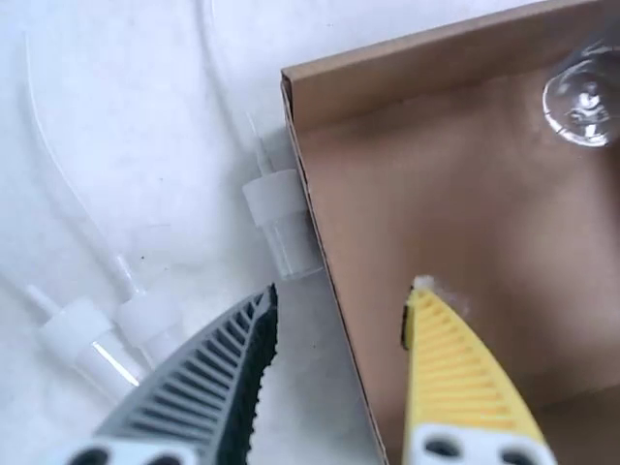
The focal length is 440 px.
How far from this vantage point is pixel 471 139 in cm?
19.5

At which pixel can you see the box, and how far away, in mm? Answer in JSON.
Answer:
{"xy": [417, 194], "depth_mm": 192}

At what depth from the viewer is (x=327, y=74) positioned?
133mm

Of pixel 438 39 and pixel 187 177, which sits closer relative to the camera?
pixel 438 39

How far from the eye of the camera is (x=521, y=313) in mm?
191

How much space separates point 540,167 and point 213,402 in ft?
0.574

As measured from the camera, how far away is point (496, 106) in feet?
0.644

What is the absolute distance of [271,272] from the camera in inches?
7.37

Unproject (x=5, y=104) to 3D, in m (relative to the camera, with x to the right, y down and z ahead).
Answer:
(-0.132, -0.056, 0.188)

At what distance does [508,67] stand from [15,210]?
0.708 ft

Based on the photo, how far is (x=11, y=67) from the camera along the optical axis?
18.9 cm

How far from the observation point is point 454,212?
19.2 cm

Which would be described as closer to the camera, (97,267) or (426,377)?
(426,377)

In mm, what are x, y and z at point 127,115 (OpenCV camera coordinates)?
(-80, -51, 190)

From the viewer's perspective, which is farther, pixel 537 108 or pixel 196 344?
pixel 537 108

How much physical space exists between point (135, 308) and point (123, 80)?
0.327ft

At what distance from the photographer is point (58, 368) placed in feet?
0.593
